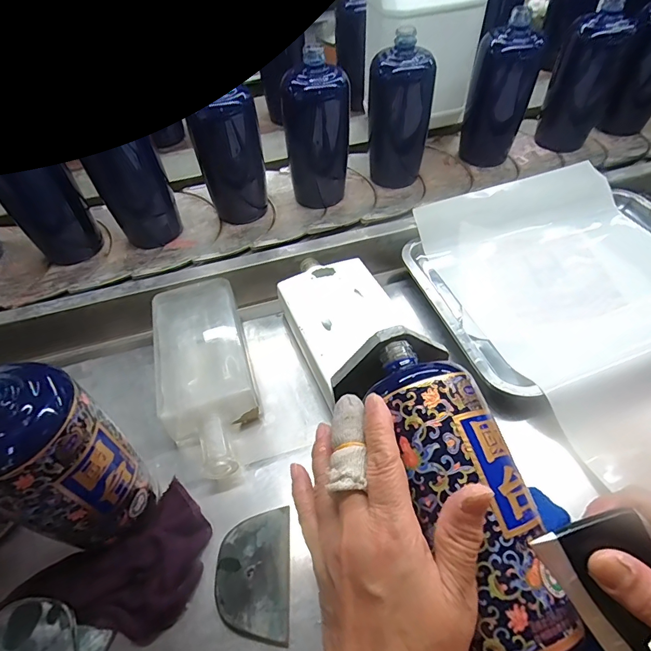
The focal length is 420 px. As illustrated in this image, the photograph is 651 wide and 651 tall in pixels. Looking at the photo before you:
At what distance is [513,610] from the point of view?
0.683ft

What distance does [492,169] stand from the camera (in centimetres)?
65.1

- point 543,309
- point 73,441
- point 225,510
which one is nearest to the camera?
point 73,441

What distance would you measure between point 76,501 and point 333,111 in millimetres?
481

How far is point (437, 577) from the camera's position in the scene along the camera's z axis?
200mm

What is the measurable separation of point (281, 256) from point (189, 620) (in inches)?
14.75

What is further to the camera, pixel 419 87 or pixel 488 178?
pixel 488 178

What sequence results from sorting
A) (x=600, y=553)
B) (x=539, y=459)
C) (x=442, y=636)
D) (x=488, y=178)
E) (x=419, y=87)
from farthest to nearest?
(x=488, y=178)
(x=419, y=87)
(x=539, y=459)
(x=600, y=553)
(x=442, y=636)

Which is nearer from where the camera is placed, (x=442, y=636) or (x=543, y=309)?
(x=442, y=636)

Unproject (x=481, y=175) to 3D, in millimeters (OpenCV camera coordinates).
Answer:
(233, -224, 625)

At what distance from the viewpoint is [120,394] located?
0.452 meters

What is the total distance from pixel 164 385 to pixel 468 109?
1.886ft

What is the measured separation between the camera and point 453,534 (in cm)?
20.5

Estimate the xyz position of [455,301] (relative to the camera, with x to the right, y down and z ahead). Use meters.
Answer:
(0.152, -0.028, 0.492)

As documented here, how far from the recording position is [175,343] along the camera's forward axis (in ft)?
1.406

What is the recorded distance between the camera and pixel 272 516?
1.132ft

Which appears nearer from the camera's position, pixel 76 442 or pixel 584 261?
pixel 76 442

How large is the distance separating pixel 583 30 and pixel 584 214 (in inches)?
9.94

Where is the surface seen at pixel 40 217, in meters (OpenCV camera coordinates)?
(-0.343, -0.130, 0.504)

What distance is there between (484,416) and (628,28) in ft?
2.105

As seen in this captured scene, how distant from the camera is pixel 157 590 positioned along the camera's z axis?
0.997 feet

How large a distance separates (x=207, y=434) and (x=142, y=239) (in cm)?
31.4

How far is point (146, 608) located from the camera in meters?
0.301
